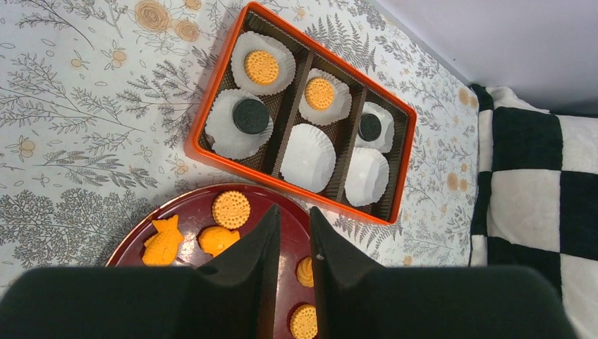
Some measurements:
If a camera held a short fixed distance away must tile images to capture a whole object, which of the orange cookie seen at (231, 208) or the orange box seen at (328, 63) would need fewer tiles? the orange cookie
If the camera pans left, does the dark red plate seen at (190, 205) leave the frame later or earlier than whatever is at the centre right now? later
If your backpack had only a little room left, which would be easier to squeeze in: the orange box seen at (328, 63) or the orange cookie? the orange cookie
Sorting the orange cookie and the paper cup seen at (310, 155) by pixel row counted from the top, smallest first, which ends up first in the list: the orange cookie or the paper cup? the paper cup
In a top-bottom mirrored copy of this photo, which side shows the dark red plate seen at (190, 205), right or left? left
